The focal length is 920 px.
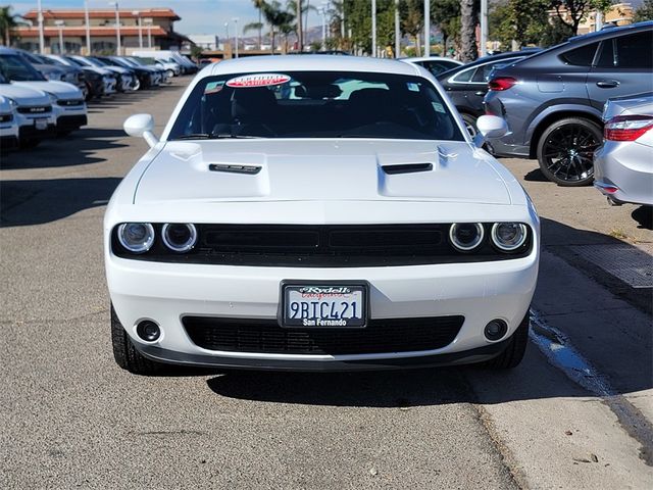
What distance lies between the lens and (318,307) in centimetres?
377

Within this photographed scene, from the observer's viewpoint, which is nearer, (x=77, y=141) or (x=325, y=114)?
(x=325, y=114)

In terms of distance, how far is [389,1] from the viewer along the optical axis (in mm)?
47938

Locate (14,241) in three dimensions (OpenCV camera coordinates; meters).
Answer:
(-2.75, -0.03, 8.12)

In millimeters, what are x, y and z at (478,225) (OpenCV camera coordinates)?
(652, -86, 3963)

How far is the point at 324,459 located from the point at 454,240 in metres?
1.07

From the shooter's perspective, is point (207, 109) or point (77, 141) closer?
point (207, 109)

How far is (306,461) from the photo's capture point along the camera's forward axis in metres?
3.68

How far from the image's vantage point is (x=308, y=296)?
12.4 ft

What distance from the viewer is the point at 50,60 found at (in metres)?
26.5

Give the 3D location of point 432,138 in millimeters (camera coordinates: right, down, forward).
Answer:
(610, -616, 5316)

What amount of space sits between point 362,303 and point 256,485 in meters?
0.84

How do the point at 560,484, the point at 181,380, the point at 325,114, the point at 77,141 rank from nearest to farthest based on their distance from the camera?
the point at 560,484 → the point at 181,380 → the point at 325,114 → the point at 77,141

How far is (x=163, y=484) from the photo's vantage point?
347cm

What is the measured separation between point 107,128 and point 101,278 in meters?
15.1

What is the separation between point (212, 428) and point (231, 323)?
490mm

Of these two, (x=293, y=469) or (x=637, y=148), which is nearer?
(x=293, y=469)

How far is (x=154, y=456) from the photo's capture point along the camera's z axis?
146 inches

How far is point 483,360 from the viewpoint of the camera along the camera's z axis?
418 cm

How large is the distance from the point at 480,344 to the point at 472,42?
2159cm

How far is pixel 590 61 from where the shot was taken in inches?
417

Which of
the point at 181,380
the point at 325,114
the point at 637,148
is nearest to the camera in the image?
the point at 181,380

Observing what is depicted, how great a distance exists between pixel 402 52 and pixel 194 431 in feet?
164
